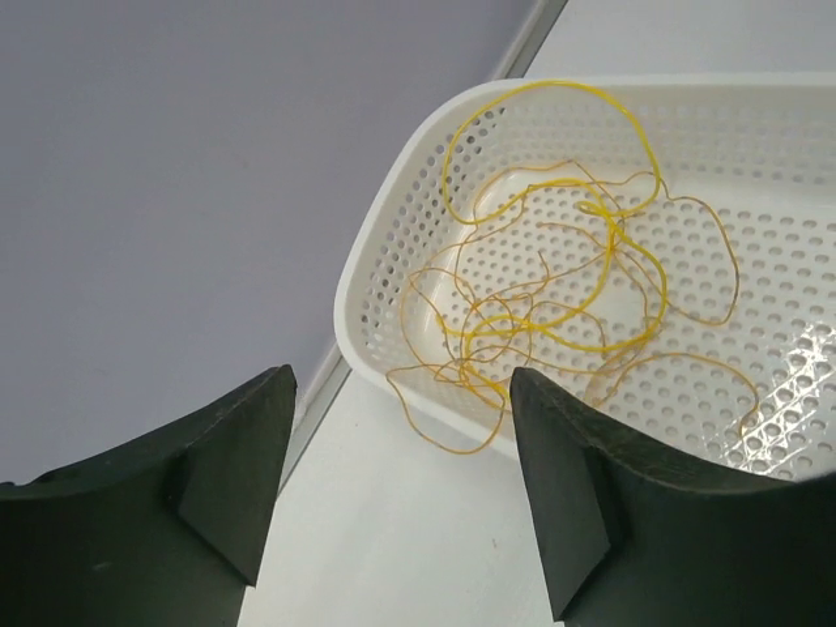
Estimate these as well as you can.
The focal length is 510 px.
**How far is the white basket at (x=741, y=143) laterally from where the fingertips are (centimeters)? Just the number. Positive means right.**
+20.0

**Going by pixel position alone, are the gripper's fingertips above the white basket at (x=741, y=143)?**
no

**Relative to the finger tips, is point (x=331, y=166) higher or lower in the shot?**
higher

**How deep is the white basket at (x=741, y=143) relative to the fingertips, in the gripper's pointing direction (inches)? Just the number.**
7.7

